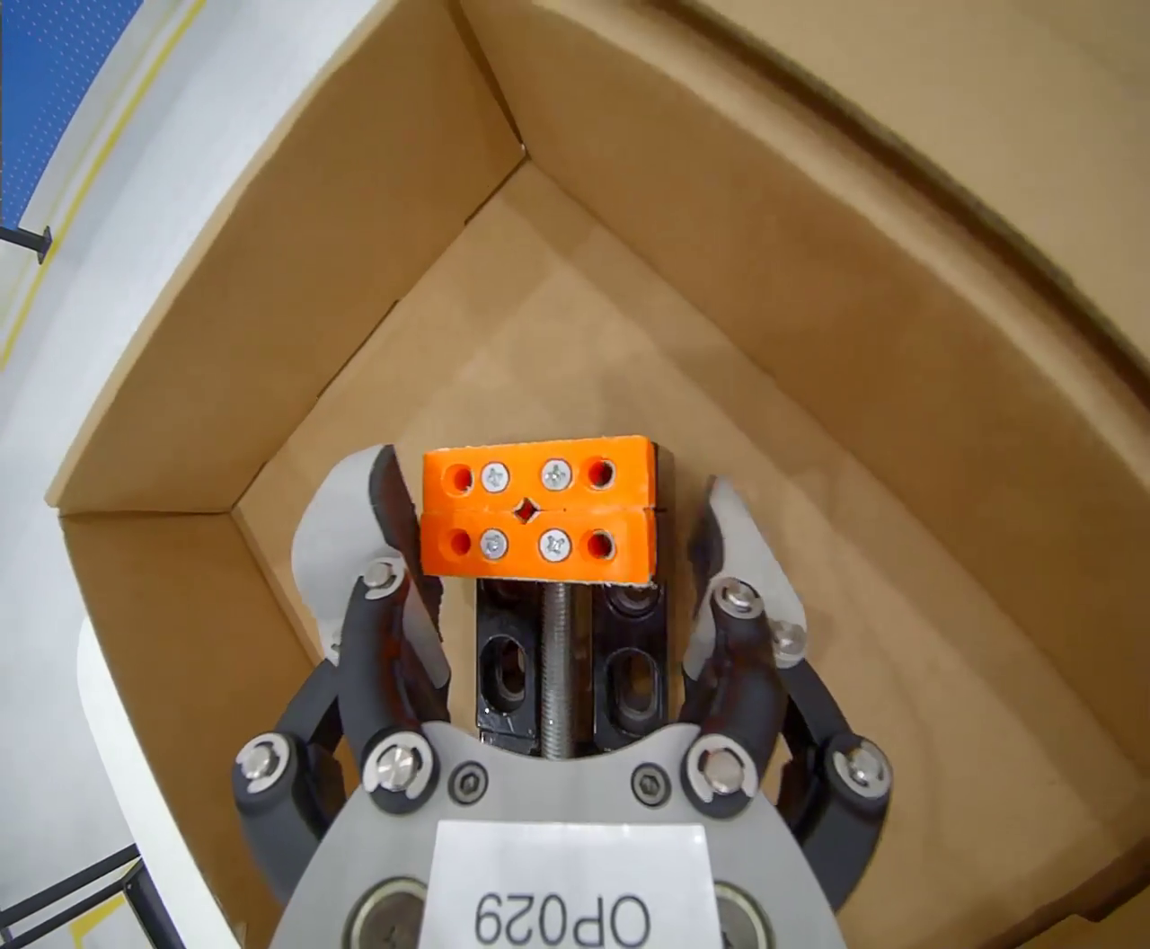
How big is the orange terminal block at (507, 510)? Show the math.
Physical size ~ 5.5 cm
Edge pixels: (424, 510), (653, 510)
Size in the image = 653 - 424 = 229 px
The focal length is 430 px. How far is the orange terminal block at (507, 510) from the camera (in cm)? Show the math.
Depth = focal length * physical size / size in the image = 430 * 5.5 / 229 = 10.3 cm
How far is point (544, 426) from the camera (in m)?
0.148
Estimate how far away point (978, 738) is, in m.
0.104
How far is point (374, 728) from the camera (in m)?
0.065
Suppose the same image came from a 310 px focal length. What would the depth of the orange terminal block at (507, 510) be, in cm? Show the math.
Depth = focal length * physical size / size in the image = 310 * 5.5 / 229 = 7.4 cm
